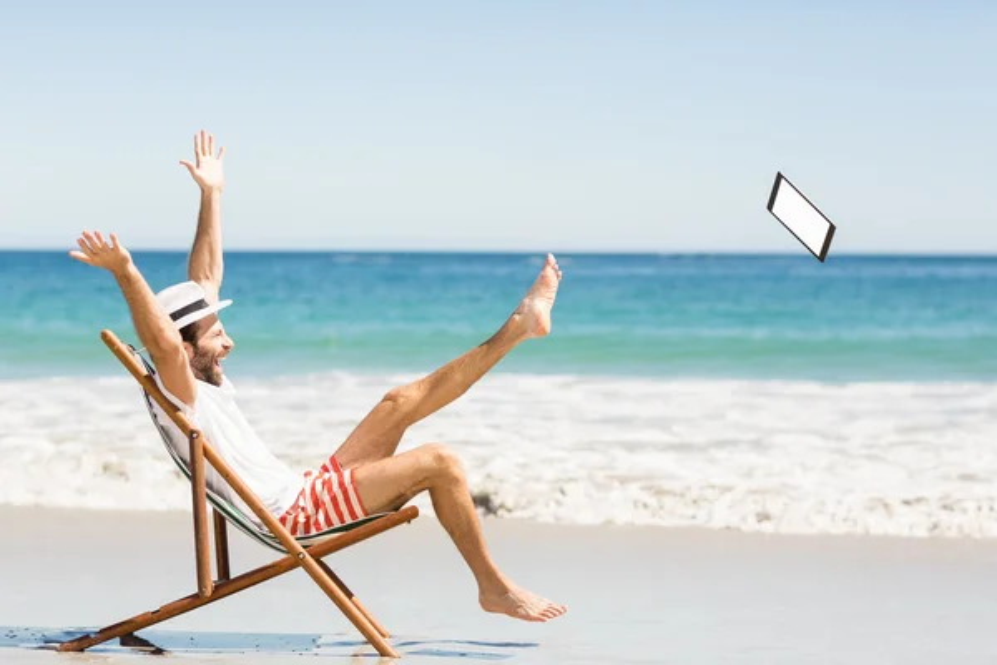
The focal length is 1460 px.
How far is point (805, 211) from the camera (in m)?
4.24
